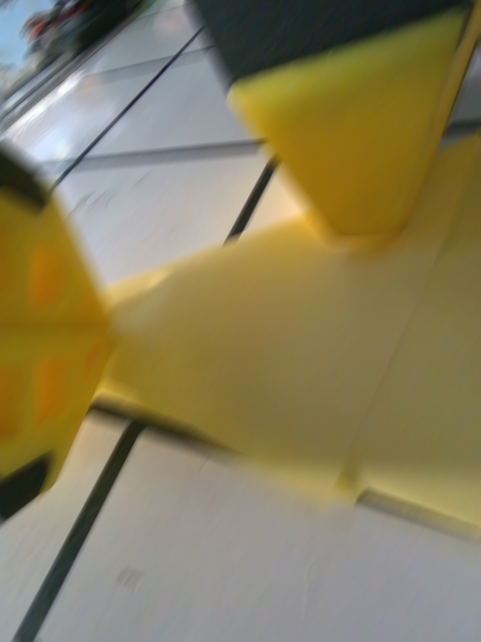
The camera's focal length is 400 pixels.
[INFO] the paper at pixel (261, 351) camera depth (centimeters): 8
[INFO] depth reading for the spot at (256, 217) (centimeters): 11
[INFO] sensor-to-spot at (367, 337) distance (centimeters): 8
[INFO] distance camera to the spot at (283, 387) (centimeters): 8
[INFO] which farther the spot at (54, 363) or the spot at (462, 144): spot at (462, 144)
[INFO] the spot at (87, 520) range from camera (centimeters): 7
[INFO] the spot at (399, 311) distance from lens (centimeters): 8
